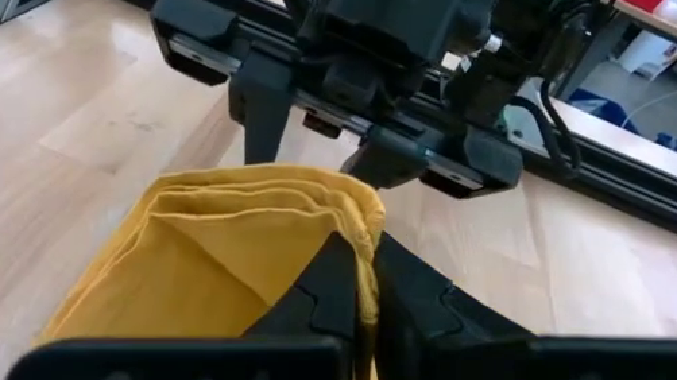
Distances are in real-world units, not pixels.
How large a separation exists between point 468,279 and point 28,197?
0.25 m

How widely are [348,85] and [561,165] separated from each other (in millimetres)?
284

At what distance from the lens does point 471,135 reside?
0.646 feet

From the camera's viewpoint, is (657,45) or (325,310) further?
(657,45)

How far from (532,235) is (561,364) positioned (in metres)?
0.33

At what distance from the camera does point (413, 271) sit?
82mm

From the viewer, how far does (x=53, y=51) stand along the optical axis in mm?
283

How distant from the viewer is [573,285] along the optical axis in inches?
12.44

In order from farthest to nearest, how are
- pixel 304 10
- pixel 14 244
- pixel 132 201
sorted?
1. pixel 304 10
2. pixel 132 201
3. pixel 14 244

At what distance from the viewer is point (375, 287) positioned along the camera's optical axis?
86mm

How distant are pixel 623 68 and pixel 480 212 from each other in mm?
3988

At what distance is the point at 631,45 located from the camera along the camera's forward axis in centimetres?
355.8

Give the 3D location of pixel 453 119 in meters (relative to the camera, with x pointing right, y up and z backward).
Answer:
(0.099, 0.062, -0.383)

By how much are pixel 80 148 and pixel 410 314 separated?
9.33 inches

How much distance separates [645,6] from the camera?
5.515 ft

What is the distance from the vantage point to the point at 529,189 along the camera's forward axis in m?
0.38

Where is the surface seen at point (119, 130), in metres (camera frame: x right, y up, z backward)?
(-0.135, 0.037, -0.259)

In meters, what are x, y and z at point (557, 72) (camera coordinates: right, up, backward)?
(0.158, 0.086, -0.322)

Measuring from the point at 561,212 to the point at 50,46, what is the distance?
0.41 meters

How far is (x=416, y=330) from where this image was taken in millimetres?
65

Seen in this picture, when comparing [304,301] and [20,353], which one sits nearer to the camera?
[304,301]

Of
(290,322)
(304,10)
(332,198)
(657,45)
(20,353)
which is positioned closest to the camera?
(290,322)

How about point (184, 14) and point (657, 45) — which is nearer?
point (184, 14)
